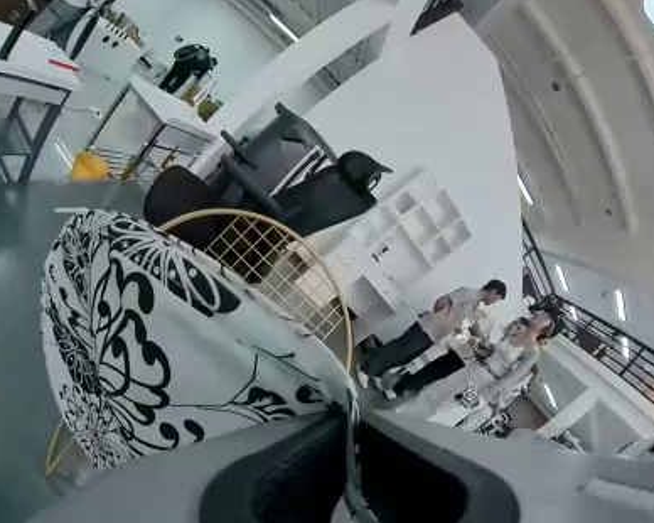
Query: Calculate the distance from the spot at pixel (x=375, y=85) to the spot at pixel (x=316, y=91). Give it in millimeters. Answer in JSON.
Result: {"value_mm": 2561}
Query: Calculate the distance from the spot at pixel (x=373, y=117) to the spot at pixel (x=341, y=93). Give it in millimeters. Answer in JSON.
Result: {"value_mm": 445}
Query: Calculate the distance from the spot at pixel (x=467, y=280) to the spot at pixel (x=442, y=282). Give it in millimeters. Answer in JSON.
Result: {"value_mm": 363}
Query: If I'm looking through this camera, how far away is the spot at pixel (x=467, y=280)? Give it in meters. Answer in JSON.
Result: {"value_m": 2.967}
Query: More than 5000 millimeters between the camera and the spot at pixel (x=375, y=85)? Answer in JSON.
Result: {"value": false}
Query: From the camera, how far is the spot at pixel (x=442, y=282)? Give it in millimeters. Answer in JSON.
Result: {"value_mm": 2963}
